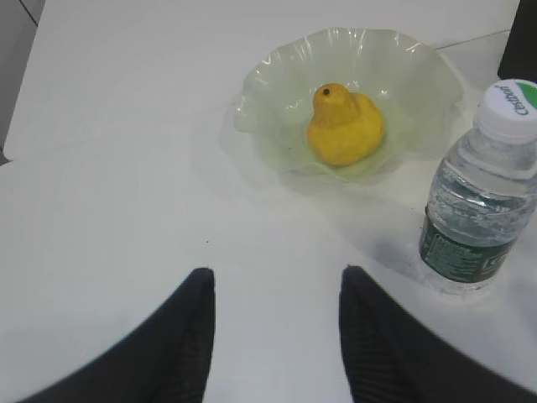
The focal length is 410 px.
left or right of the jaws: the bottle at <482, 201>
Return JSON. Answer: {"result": "right"}
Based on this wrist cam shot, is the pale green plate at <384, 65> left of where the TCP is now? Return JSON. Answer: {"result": false}
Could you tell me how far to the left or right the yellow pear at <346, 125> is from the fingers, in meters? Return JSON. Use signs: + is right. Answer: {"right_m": 0.067}
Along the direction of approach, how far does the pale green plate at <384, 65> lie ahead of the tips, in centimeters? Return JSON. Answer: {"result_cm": 38.3}
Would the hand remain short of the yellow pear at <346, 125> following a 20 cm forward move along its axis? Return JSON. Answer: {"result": true}
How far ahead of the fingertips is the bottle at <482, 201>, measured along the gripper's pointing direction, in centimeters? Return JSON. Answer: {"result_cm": 12.5}
